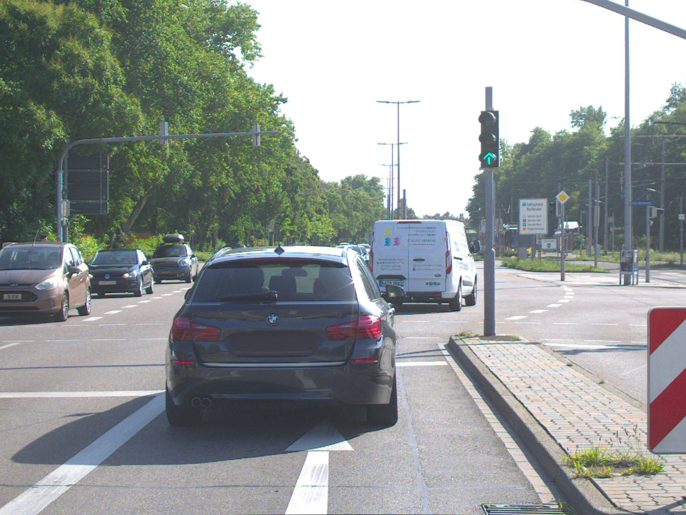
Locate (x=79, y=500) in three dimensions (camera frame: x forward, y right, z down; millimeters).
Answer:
(8654, -1554, 1419)

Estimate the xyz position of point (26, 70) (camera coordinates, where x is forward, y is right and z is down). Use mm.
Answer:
(55834, -12015, -7058)

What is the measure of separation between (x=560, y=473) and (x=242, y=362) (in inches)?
103

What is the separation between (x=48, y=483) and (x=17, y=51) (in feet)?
159

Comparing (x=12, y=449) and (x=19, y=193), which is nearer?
(x=12, y=449)

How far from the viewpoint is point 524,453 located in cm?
1044

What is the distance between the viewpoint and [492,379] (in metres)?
15.2

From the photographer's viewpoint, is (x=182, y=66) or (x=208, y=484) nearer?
(x=208, y=484)

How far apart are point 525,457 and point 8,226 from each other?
164 feet

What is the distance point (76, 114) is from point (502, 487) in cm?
5212

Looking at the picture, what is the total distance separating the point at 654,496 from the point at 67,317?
22690 millimetres

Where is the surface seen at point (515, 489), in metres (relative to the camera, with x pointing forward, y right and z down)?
(9.03, 1.06, 1.42)

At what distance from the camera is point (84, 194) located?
204 feet

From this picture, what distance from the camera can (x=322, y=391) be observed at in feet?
35.0

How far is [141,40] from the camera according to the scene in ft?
210

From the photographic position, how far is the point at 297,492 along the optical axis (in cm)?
888

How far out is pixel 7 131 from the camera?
5268 centimetres

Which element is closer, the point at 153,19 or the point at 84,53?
the point at 84,53

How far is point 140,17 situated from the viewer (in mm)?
63469

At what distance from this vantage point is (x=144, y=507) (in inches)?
334

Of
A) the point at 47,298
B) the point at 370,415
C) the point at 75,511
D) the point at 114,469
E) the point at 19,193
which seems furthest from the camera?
the point at 19,193

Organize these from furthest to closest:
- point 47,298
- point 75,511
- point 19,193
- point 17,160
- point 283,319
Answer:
point 19,193, point 17,160, point 47,298, point 283,319, point 75,511

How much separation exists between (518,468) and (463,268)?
20.9m
